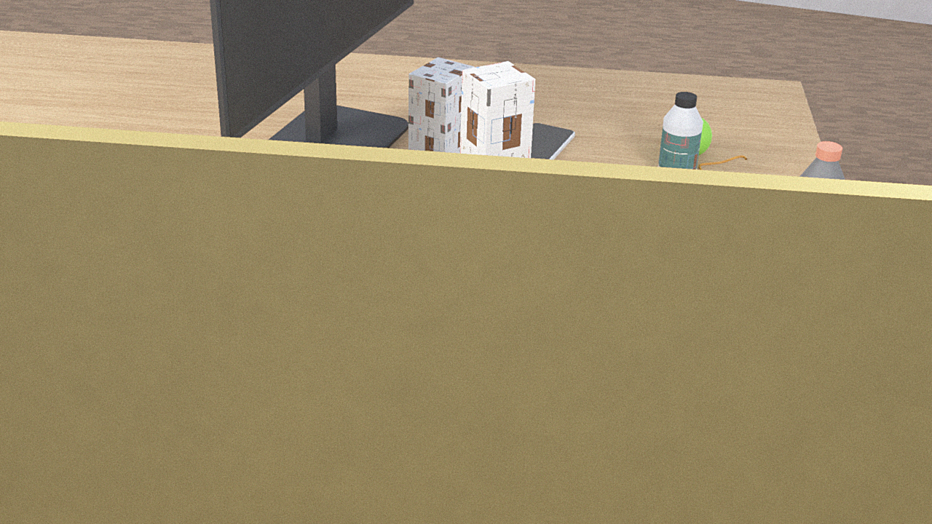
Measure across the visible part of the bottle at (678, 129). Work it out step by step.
True size ≈ 5.4 cm
Opposite edges: (663, 128), (701, 133)
Size in the image = √((701 − 663)² + (133 − 128)²) = 38 px
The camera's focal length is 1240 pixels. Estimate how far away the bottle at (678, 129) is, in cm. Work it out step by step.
Depth = focal length × true size ÷ size in the image = 1240 × 5.4 ÷ 38 = 176.2 cm
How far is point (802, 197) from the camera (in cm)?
77.6
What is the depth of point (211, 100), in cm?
198.6
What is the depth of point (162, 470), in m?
0.947
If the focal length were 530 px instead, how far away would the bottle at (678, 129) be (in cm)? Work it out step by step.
Depth = focal length × true size ÷ size in the image = 530 × 5.4 ÷ 38 = 75.3 cm
